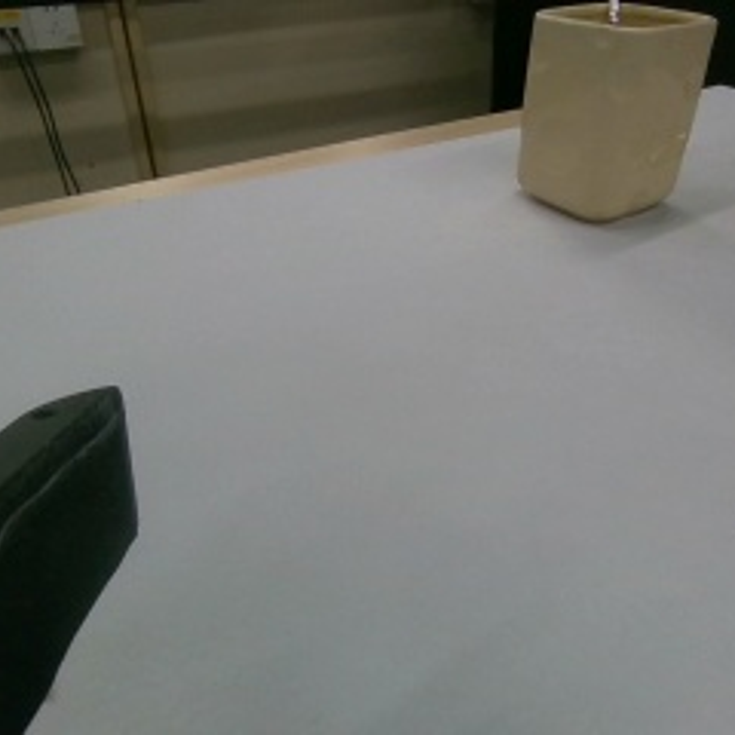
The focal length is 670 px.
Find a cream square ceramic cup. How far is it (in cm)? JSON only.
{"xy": [617, 75], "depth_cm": 34.3}
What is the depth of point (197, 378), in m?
0.274
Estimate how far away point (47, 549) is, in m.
0.070
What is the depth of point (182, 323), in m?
0.307
